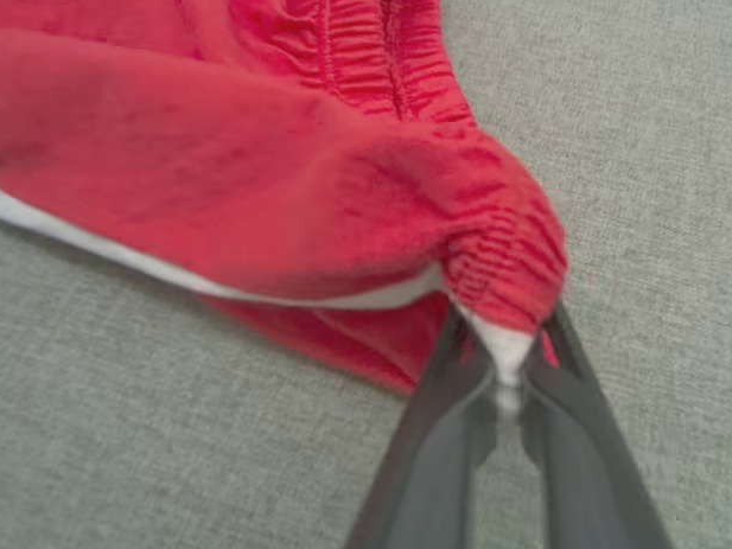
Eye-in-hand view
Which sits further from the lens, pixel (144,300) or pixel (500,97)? Pixel (500,97).
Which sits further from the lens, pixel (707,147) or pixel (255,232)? Pixel (707,147).
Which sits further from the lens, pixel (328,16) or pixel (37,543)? Pixel (328,16).
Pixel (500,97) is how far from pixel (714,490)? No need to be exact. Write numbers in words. Twelve centimetres.
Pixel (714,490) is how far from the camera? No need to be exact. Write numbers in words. Eleven centimetres.
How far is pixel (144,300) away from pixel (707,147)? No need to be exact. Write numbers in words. Sixteen centimetres.
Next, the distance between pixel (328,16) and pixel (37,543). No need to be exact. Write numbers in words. Fourteen centimetres.
